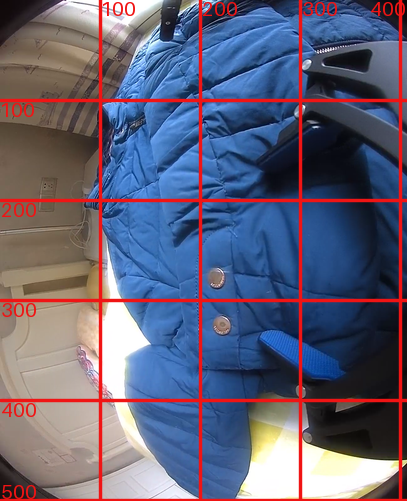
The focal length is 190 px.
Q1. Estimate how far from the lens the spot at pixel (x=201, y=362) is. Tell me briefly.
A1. 13.0 centimetres or so.

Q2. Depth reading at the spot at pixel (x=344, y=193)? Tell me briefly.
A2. Maybe 8.0 centimetres.

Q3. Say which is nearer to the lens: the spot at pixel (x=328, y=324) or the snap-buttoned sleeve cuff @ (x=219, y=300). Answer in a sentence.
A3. Pretty sure it's the spot at pixel (x=328, y=324).

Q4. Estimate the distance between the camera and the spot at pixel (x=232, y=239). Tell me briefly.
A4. Depth: 11.6 centimetres.

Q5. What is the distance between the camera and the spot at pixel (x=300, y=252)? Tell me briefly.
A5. Close to 9.6 centimetres.

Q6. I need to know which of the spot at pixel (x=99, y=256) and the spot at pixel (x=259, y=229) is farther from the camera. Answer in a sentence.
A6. The farther one is the spot at pixel (x=99, y=256).

